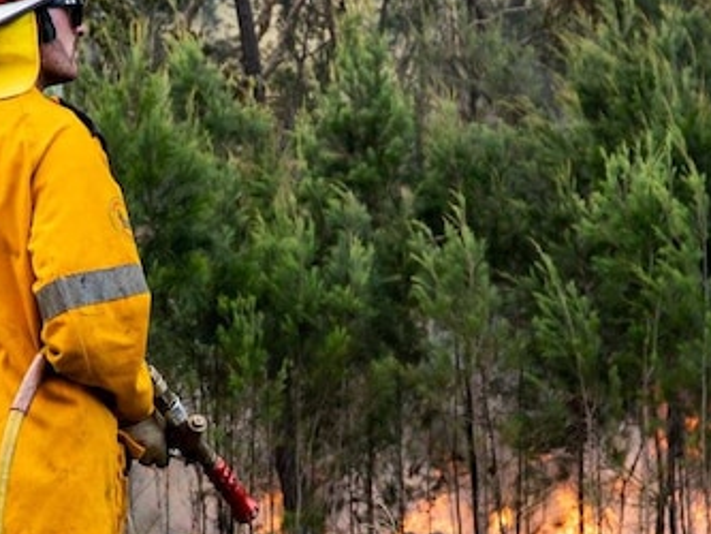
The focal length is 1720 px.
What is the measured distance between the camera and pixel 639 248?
8628mm

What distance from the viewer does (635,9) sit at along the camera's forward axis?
11.1 metres

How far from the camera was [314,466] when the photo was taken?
869cm

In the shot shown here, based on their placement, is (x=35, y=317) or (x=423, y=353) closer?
(x=35, y=317)

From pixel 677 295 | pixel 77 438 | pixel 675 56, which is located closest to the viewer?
pixel 77 438

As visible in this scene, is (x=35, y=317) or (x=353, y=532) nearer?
(x=35, y=317)

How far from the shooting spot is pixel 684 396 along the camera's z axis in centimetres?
855

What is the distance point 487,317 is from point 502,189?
1174mm

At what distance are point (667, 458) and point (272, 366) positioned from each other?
2040mm

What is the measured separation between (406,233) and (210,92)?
136 centimetres

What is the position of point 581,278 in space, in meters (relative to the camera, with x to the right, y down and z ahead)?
(1.21, 0.06, 9.25)

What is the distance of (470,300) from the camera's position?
341 inches

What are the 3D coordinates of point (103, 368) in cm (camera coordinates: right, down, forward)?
(-42, 17, 285)

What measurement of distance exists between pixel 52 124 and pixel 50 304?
0.34 m

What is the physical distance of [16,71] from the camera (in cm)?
309

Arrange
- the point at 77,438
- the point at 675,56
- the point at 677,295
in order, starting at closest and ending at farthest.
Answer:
the point at 77,438 → the point at 677,295 → the point at 675,56

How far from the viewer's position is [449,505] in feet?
30.1

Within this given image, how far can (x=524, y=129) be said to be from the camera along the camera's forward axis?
34.2ft

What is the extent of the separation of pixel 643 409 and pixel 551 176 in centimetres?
165

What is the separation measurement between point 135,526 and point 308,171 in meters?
2.12

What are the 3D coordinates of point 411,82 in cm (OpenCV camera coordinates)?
(51, -168, 1586)

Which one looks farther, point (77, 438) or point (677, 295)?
point (677, 295)

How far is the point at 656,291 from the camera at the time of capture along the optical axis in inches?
332
